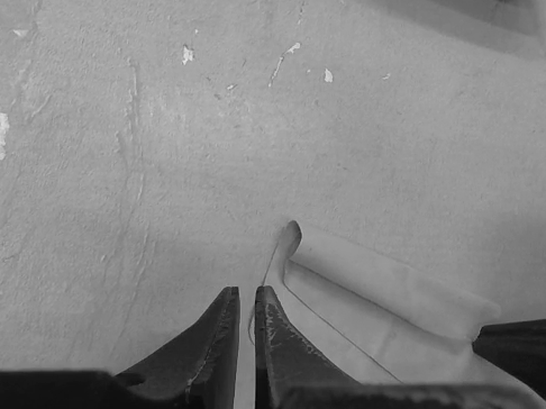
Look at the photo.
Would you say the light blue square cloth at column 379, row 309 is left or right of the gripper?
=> Right.
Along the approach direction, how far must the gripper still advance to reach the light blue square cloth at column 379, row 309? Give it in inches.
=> About 1.2 inches.
